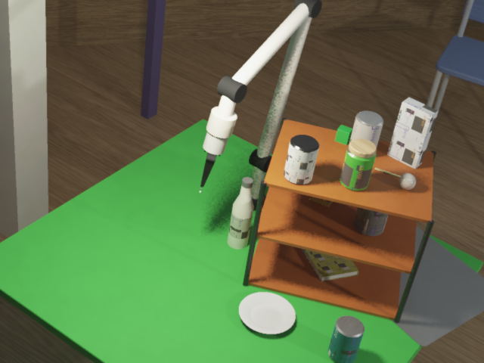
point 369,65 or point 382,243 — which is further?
point 369,65

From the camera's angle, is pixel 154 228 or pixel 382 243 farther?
pixel 154 228

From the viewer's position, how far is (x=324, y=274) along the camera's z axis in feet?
7.586

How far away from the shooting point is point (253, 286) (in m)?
2.273

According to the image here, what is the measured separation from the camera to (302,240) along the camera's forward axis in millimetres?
2172

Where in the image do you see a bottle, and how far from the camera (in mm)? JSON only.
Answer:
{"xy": [241, 216], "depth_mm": 2319}

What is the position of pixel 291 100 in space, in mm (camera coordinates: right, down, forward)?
(262, -429, 4317)

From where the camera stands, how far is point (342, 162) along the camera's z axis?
2183mm

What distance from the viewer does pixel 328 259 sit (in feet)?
7.765

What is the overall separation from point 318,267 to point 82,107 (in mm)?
2041

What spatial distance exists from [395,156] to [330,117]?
2019mm

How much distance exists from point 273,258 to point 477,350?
3.629ft

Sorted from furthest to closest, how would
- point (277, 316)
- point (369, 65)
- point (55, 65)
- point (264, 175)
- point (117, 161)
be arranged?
point (369, 65) > point (55, 65) > point (117, 161) > point (264, 175) > point (277, 316)

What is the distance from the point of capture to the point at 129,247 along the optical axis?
2.337 m

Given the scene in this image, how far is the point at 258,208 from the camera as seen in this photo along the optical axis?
210.5cm

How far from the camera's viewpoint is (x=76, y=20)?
4.400 metres

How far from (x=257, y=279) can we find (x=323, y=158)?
1.281 feet

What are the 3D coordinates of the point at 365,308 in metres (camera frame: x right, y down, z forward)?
(0.340, 0.348, 2.248)
